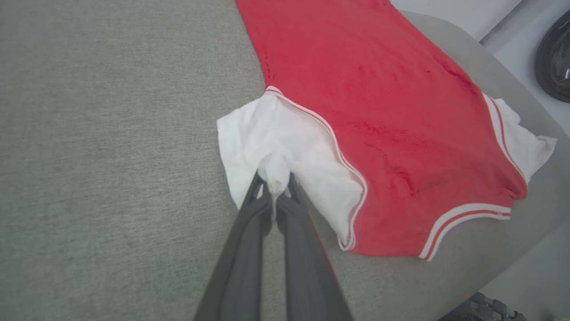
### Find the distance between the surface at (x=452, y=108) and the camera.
About 28 cm from the camera.

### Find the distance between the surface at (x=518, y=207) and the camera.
About 25 cm from the camera.

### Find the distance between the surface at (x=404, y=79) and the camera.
About 29 cm from the camera.

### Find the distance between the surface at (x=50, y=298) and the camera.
About 11 cm from the camera.

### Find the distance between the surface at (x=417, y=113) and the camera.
About 26 cm from the camera.

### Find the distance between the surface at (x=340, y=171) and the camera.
About 18 cm from the camera.

